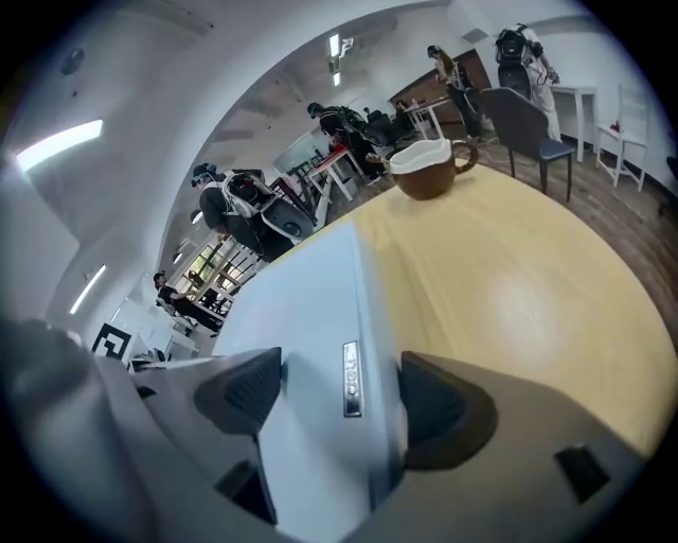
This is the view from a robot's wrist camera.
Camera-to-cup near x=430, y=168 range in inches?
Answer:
Depth: 7.2 inches.
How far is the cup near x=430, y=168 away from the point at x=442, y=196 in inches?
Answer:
2.1 inches
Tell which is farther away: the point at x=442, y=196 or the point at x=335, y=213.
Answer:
The point at x=335, y=213 is deeper.
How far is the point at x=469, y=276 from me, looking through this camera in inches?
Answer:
5.0 inches, roughly.
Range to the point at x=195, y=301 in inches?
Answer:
85.7 inches from the camera.
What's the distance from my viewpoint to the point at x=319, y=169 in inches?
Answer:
About 94.7 inches from the camera.
